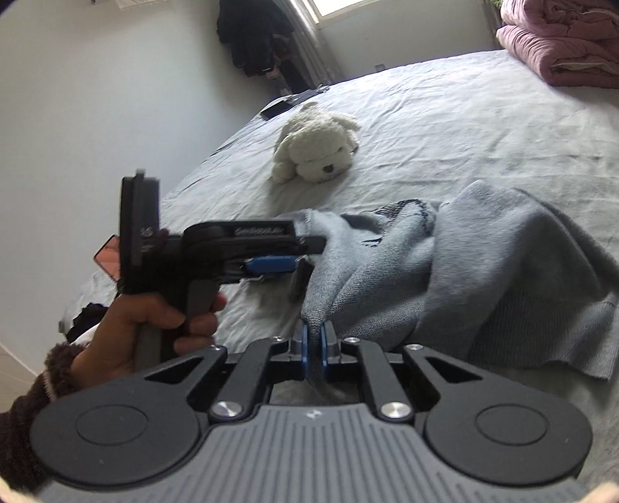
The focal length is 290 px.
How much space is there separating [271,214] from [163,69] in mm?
1784

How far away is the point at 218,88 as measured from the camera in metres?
1.840

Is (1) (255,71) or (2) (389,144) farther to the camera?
(1) (255,71)

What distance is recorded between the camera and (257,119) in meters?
1.424

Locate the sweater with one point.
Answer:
(483, 262)

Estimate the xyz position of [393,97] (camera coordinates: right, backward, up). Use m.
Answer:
(0.249, -0.756, 0.480)

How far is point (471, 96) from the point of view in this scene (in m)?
0.550

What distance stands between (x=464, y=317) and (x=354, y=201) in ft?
1.025

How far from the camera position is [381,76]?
109.7cm

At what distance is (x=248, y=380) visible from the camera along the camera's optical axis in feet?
0.229

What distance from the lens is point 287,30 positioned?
179.7cm

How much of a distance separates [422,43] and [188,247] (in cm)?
240.1

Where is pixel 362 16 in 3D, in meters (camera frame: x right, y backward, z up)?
(0.402, -1.671, 1.903)

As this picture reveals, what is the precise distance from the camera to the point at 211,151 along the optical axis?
1.870m

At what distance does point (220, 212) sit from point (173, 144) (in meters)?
1.348

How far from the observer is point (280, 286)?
0.361 meters

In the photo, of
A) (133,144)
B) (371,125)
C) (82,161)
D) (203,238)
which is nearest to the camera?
(203,238)

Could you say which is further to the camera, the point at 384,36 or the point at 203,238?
the point at 384,36
